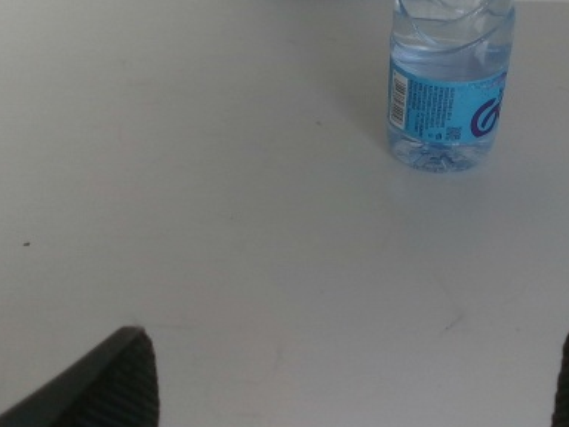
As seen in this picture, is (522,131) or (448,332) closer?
(448,332)

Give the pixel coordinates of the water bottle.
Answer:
[451,51]

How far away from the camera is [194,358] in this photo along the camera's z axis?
0.29 meters

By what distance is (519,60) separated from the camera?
50.3 centimetres

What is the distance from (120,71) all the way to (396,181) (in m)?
0.23

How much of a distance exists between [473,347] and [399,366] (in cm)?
3.5

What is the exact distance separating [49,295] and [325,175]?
16.4 centimetres

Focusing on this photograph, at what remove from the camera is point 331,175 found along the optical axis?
1.300ft

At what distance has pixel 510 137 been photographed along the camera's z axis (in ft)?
1.38

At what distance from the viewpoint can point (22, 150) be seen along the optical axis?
42.3 centimetres

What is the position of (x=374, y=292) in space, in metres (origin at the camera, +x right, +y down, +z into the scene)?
(0.043, 0.038, 0.321)

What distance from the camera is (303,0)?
2.002 ft

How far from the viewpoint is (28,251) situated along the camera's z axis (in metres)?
0.35

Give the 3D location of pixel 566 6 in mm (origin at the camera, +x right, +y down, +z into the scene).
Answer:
(251, -184, 581)

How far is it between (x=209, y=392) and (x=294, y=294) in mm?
64

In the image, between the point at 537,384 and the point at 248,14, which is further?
the point at 248,14

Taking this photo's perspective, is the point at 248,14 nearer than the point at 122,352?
No

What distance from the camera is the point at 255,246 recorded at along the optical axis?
0.35 metres
